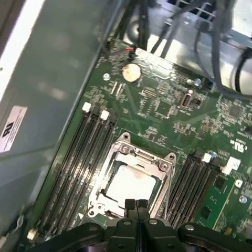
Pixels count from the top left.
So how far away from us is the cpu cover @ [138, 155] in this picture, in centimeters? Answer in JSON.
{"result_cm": 22.5}
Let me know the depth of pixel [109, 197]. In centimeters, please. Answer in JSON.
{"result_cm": 22.5}
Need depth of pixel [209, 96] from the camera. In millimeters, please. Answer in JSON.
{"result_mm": 232}
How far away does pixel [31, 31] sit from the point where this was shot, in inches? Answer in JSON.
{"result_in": 3.3}
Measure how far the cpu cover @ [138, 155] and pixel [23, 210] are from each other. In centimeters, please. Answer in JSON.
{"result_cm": 13.6}
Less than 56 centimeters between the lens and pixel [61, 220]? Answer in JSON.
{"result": true}
